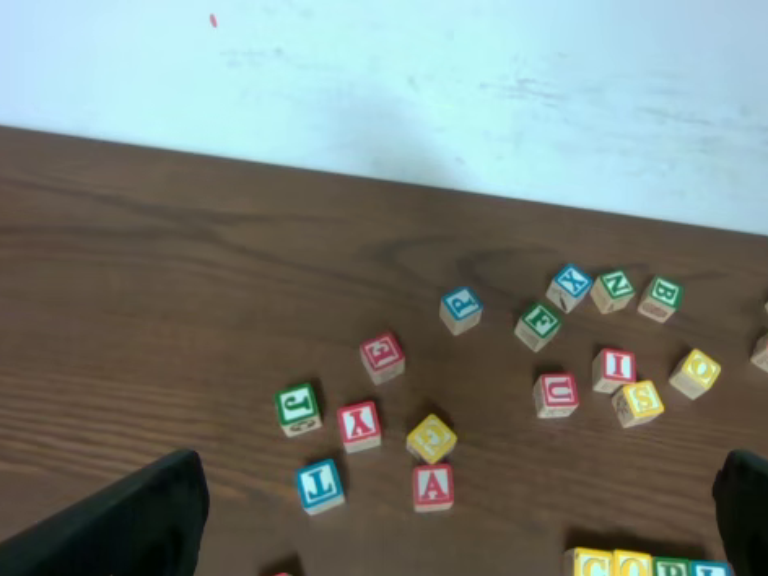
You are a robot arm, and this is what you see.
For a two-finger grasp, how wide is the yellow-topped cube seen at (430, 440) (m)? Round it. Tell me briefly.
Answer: Maybe 0.03 meters.
